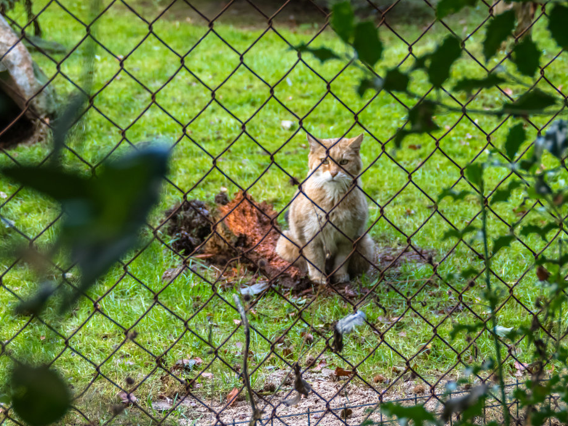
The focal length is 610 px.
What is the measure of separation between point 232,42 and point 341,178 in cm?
555

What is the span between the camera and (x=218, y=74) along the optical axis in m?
7.71

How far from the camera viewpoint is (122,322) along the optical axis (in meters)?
3.34

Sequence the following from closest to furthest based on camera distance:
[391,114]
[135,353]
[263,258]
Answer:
[135,353] < [263,258] < [391,114]

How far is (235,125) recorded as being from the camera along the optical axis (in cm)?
639

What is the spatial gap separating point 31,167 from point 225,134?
5.88m

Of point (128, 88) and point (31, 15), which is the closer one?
point (31, 15)

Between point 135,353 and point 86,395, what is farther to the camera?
point 135,353

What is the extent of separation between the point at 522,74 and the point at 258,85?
6711mm

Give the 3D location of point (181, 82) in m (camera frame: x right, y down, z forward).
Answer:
(-1.23, -1.57, 7.48)

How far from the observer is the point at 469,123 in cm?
648

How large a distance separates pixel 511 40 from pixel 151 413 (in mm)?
4561

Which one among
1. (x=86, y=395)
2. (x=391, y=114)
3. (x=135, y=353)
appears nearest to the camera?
(x=86, y=395)

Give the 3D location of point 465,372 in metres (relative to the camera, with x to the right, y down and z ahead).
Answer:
(0.42, 0.37, 1.39)

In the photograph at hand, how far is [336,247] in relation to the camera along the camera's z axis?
4.21 m

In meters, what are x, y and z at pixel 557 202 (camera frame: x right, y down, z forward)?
(0.56, -0.02, 1.23)

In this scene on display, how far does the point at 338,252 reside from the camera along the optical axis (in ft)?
13.9

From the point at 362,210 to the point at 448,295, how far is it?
77 cm

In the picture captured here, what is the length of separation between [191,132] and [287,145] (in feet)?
3.23

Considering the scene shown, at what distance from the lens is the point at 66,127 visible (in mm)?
345

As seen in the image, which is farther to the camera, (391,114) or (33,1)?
(391,114)

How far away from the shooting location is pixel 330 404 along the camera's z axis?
267 centimetres

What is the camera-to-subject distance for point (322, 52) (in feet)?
3.42
